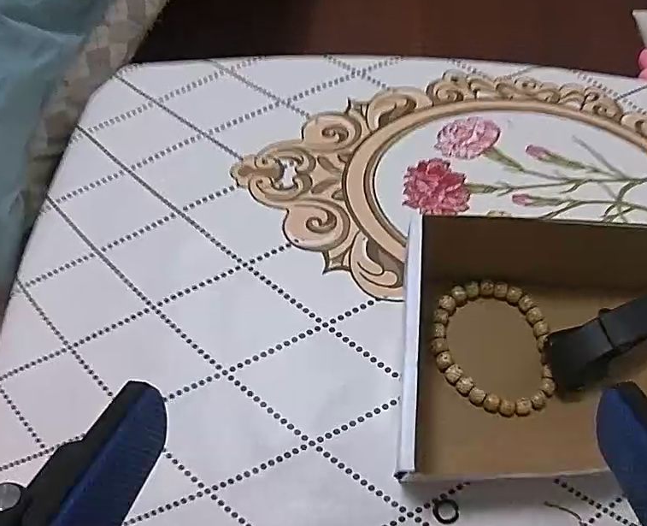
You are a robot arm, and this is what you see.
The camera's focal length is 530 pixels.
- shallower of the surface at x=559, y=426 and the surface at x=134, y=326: The surface at x=559, y=426.
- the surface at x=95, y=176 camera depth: 36 cm.
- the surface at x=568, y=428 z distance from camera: 25 cm.
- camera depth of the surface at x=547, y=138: 34 cm.
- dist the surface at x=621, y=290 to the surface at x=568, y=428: 9 cm.
